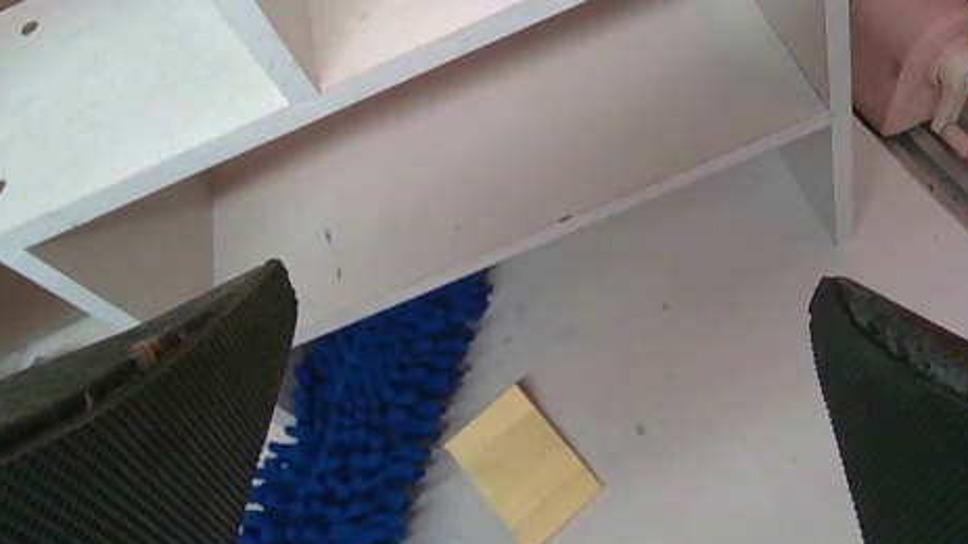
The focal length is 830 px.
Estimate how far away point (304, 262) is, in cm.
41.3
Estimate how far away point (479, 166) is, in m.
0.41
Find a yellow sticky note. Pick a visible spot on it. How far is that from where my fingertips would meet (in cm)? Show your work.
Where the fingertips would meet: at (551, 289), depth ≈ 14.9 cm
Yellow sticky note: at (509, 450), depth ≈ 45.2 cm
Forward = object depth - fingertip depth = 45.2 - 14.9 = 30.3 cm
Right of the fingertips ≈ -2.6 cm
Down from the fingertips ≈ 12.4 cm
Straight-line distance = √(forward² + right² + down²) = √(30.3² + (-2.6)² + 12.4²) = 32.8 cm
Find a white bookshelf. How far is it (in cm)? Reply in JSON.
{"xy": [383, 68], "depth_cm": 28.5}
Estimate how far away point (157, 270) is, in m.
0.38
